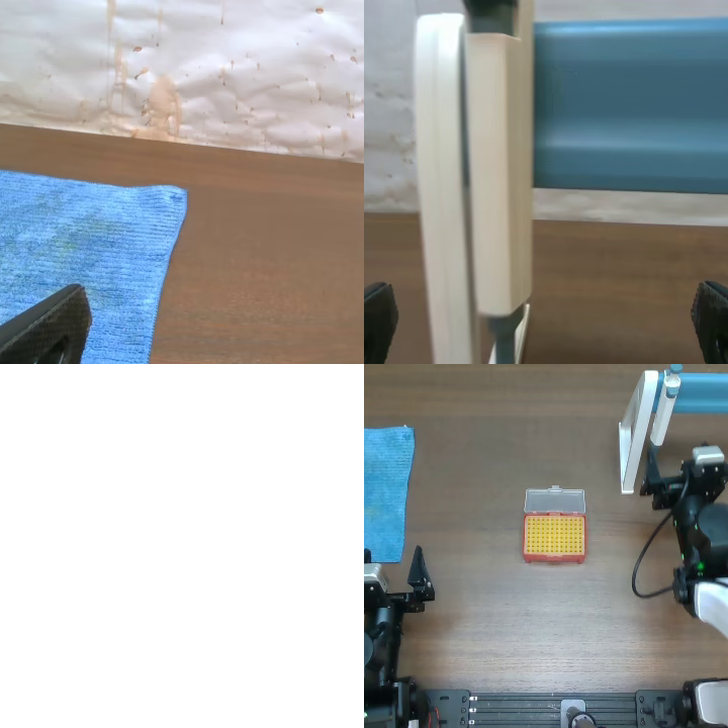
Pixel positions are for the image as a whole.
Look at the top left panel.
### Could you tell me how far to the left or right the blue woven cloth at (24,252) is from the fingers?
In the left-right direction, the blue woven cloth at (24,252) is displaced from the claw by 210 mm left.

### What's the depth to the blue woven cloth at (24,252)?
From the viewpoint of this photo, the blue woven cloth at (24,252) is 329 mm away.

